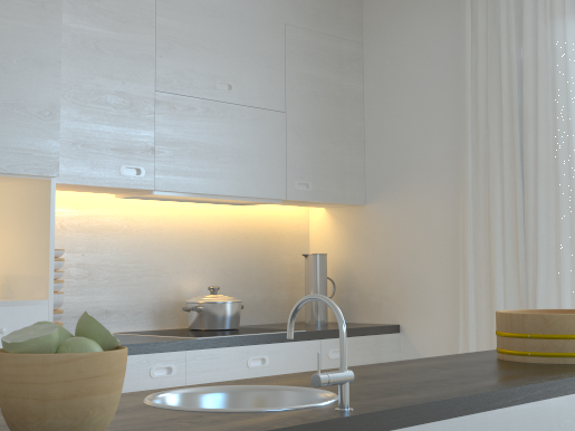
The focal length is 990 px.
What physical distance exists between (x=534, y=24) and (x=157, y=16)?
1682mm

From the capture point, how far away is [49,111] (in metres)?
3.48

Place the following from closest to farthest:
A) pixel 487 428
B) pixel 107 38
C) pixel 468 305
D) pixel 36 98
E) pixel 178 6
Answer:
pixel 487 428
pixel 36 98
pixel 107 38
pixel 178 6
pixel 468 305

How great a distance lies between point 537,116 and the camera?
4.34 meters

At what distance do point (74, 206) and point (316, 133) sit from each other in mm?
1266

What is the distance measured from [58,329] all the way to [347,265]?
3.72 m

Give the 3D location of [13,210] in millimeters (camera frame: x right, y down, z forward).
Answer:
(-1010, -20, 3650)

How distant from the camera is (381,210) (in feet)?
16.5

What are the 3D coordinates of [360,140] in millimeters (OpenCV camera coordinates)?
(375, -390, 5092)

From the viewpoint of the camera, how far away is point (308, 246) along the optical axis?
535 centimetres

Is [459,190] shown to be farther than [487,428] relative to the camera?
Yes

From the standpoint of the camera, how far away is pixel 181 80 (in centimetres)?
421

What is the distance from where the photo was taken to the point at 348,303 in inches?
203

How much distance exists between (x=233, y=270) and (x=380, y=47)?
1371 mm

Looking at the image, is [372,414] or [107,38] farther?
[107,38]

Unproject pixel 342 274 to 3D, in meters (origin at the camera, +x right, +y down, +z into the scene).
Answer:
(0.29, 0.30, 5.19)

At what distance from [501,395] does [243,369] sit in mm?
2059

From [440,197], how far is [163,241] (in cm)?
135

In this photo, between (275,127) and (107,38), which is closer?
(107,38)

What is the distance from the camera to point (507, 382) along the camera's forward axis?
233 centimetres

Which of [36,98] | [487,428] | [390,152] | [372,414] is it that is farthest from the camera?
[390,152]

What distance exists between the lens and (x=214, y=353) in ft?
13.2

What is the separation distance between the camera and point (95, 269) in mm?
4316
